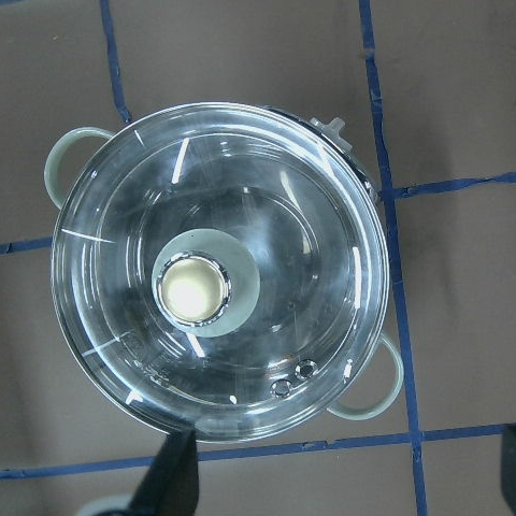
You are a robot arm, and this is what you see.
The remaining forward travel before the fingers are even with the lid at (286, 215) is 213 mm.
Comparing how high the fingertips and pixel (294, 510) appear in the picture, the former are higher.
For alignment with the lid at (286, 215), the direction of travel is left.
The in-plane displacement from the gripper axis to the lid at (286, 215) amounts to 29 mm left and 70 mm up.
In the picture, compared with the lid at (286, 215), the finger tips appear lower.
